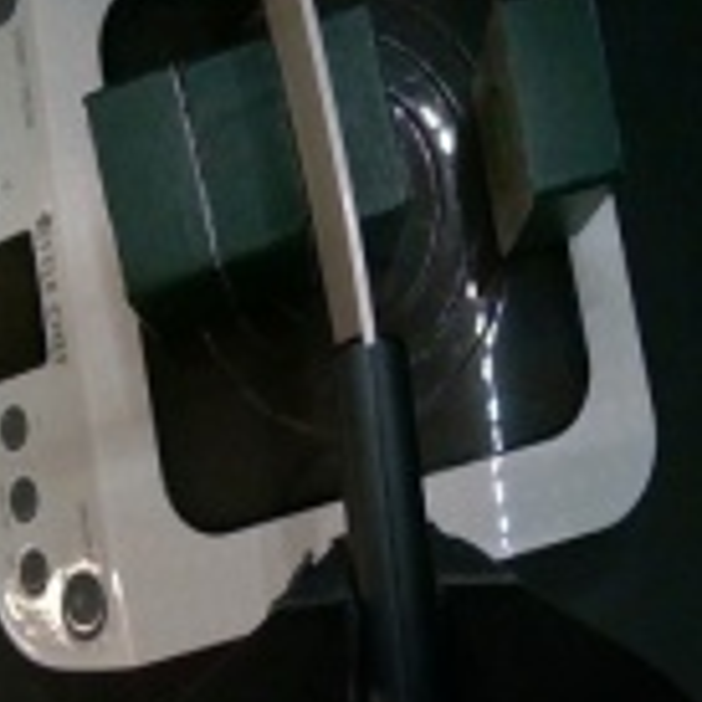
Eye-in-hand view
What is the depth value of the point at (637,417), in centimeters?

It's 17.3 cm away.

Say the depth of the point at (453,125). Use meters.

0.184 m.

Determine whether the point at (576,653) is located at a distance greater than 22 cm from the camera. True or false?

False

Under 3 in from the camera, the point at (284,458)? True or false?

False

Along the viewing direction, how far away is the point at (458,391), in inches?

Close to 6.9 in.

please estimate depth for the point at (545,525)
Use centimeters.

The camera is 16.9 cm from the point at (545,525).

